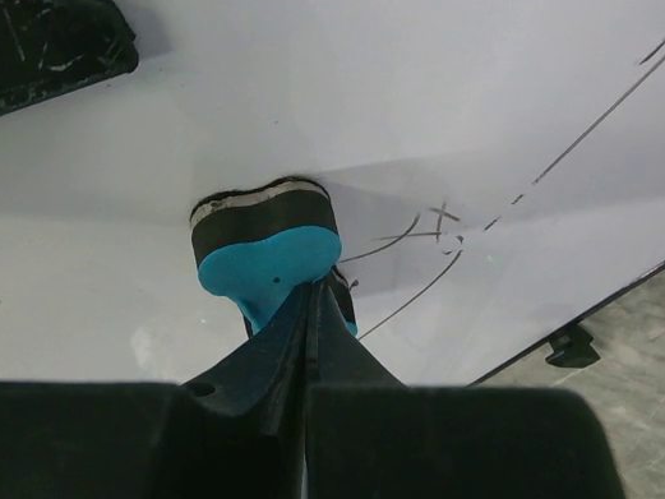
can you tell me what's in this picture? a robot gripper is over a whiteboard with some dark marker lines on it, with a blue and black eraser at its fingertips and part of a dark object in the top left corner.
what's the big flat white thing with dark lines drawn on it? it looks like a whiteboard.
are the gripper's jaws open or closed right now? they look closed or nearly so, with the tips close together.
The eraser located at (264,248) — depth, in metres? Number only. 0.130
